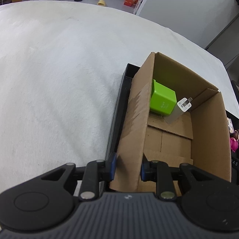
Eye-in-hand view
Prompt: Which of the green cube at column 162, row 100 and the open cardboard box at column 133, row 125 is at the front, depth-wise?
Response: open cardboard box

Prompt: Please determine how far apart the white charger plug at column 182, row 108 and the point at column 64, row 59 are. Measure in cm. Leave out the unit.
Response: 25.6

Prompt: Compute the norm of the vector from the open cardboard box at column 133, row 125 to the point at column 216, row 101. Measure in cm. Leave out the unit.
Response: 17.9

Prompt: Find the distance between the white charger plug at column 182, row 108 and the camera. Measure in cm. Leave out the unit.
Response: 21.7

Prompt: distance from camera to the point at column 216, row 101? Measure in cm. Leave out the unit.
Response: 21.0

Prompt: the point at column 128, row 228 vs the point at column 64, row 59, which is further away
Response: point at column 64, row 59

